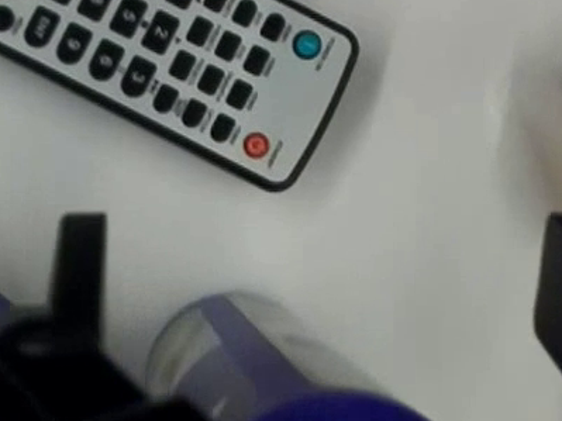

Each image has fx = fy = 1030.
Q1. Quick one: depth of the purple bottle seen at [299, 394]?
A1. About 17.6 centimeters

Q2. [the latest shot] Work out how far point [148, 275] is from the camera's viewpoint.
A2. About 30.5 centimeters

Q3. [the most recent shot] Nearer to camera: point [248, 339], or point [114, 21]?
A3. Point [248, 339]

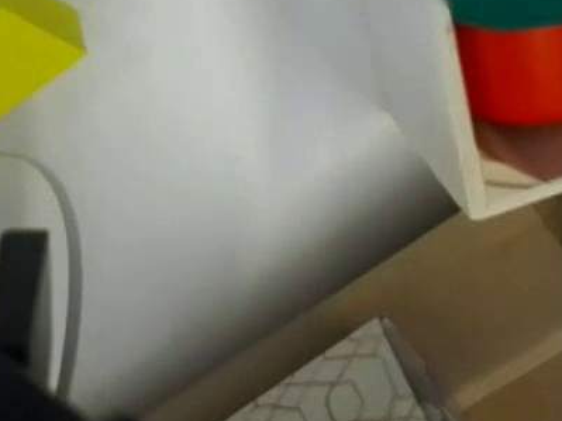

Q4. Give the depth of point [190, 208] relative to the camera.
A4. About 31.3 centimeters

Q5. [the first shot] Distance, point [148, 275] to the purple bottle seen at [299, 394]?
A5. About 13.6 centimeters

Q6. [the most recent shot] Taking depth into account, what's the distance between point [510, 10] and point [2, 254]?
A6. About 13.2 centimeters

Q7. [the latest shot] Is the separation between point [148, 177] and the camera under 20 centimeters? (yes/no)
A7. No

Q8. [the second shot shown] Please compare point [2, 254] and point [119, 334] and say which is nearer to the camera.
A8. Point [2, 254]

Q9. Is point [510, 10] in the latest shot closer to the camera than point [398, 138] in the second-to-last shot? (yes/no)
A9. Yes

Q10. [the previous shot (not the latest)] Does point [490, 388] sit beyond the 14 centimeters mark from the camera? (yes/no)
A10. Yes

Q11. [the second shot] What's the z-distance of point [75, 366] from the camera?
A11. About 33.2 centimeters

